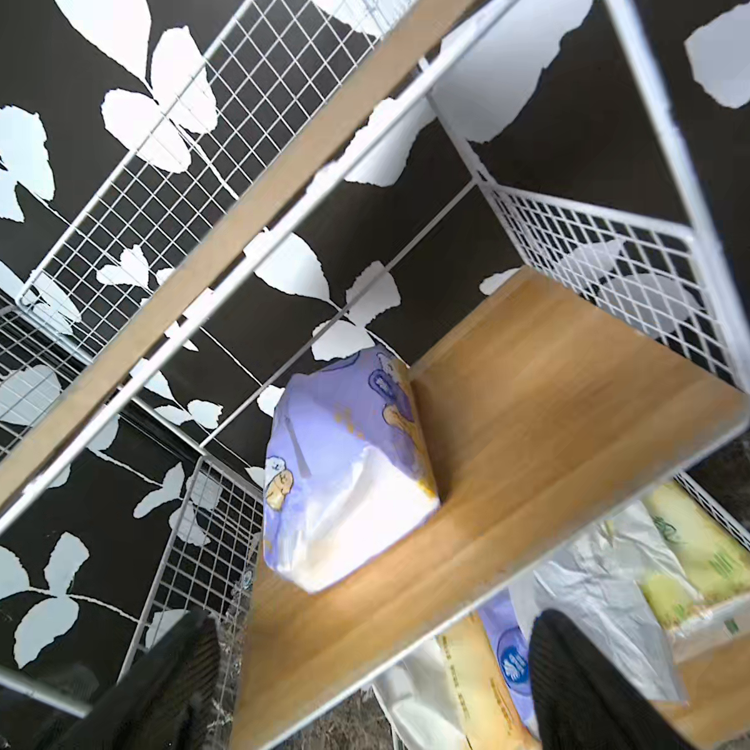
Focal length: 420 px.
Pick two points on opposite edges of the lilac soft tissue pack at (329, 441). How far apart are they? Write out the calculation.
Physical span ≈ 11.2 cm
Opposite edges: (313, 373), (360, 565)
Span in the image = √((360 − 313)² + (565 − 373)²) = 198 px
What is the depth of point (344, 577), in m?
0.243
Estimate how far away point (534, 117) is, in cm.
29.2
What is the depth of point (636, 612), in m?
0.295
